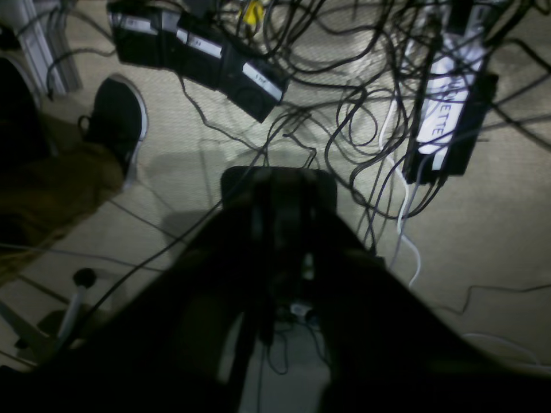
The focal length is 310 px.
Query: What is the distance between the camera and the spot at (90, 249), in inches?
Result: 42.0 in
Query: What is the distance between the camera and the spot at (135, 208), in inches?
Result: 36.7 in
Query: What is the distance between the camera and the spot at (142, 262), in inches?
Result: 41.2 in
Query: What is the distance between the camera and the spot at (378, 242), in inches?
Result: 31.3 in
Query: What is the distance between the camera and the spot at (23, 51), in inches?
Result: 25.6 in
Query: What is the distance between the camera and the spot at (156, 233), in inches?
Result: 38.0 in
